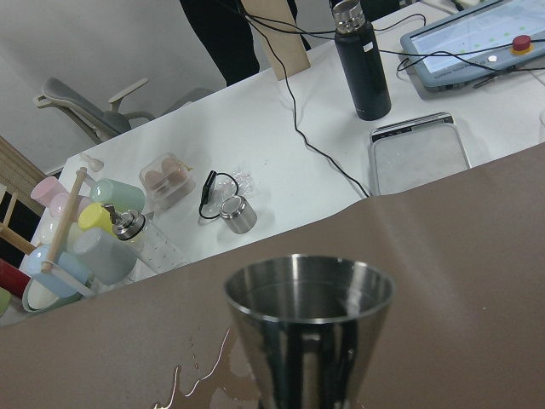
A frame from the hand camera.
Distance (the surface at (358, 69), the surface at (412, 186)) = 24.9 cm.
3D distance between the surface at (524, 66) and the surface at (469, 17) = 19.2 cm.
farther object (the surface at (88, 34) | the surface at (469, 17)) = The surface at (88, 34).
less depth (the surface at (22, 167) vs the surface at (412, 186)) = The surface at (412, 186).
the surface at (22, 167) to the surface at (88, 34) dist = 83.7 cm.
